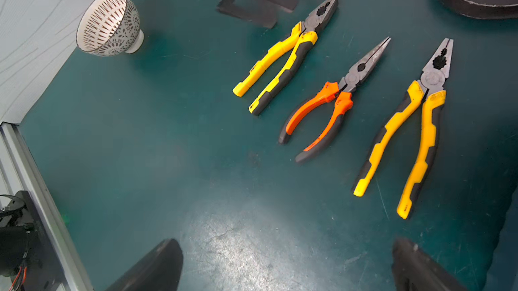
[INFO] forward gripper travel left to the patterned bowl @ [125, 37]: 34 centimetres
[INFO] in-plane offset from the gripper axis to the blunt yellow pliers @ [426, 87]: right: 14 centimetres and up: 2 centimetres
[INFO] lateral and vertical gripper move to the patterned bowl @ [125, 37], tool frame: left: 27 centimetres and up: 4 centimetres
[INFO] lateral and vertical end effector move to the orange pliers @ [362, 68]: right: 9 centimetres and up: 3 centimetres
